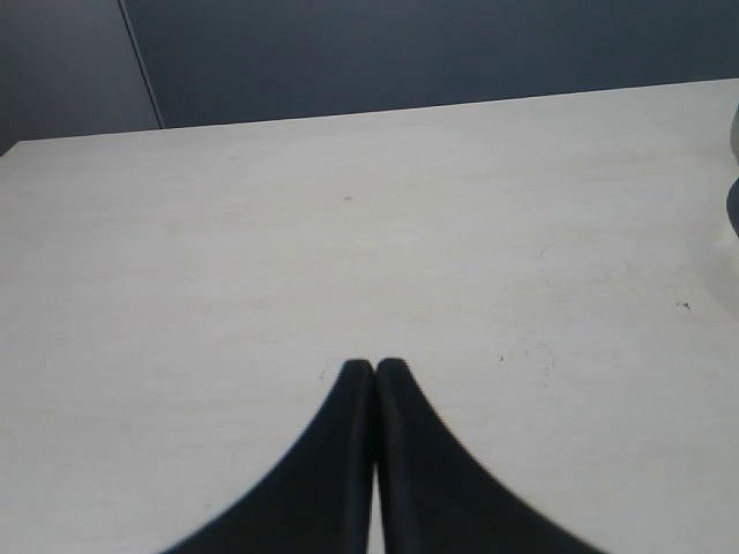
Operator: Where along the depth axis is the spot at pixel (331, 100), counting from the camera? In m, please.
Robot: roughly 0.963 m
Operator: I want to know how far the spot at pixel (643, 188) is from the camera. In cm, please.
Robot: roughly 50.3 cm
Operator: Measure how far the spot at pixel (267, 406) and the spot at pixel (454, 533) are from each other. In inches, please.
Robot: roughly 11.5 in
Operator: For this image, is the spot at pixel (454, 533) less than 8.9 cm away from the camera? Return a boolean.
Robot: true
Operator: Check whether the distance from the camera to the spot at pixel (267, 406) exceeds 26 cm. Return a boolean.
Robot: true
